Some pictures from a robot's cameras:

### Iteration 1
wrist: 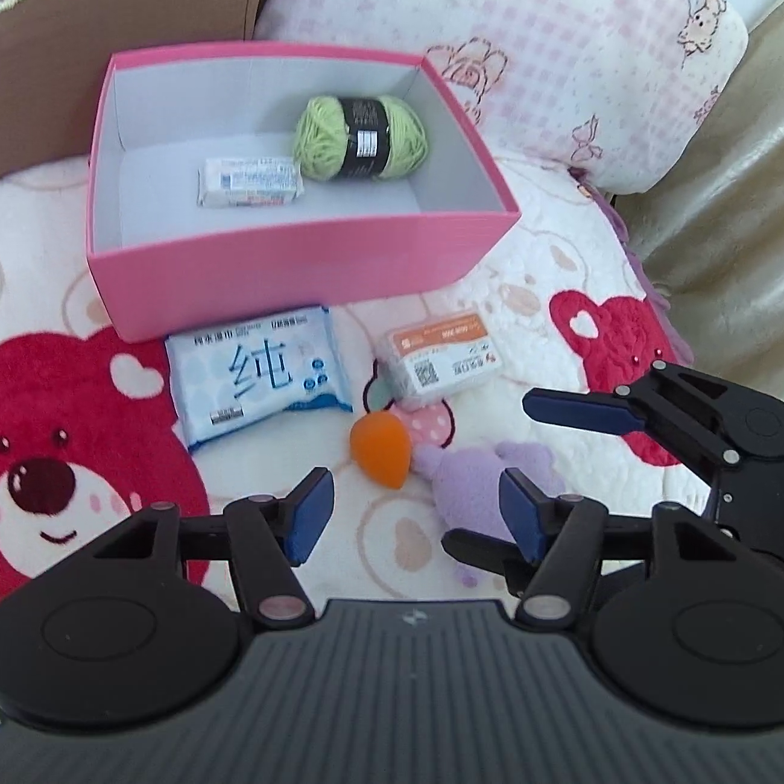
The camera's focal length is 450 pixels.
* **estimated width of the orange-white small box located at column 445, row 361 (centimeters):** 5.9

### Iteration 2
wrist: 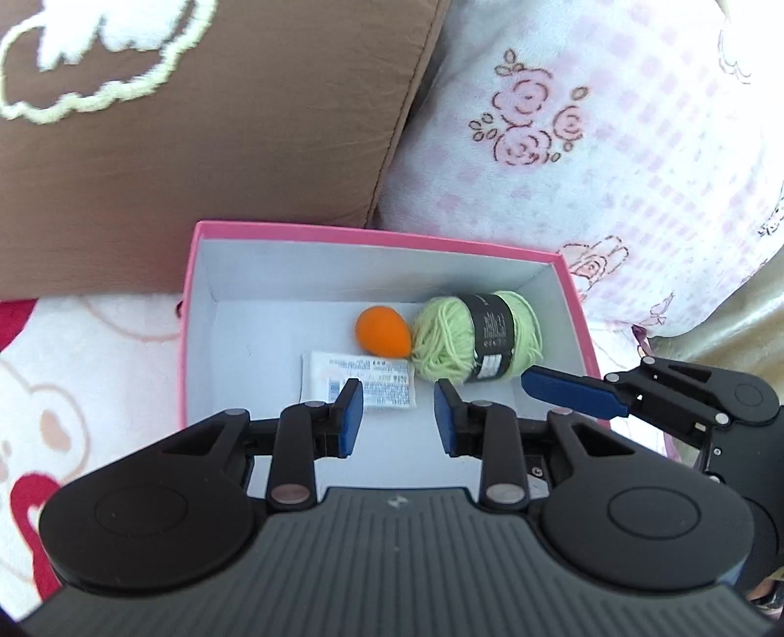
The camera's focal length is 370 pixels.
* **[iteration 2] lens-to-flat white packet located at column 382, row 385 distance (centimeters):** 28.7
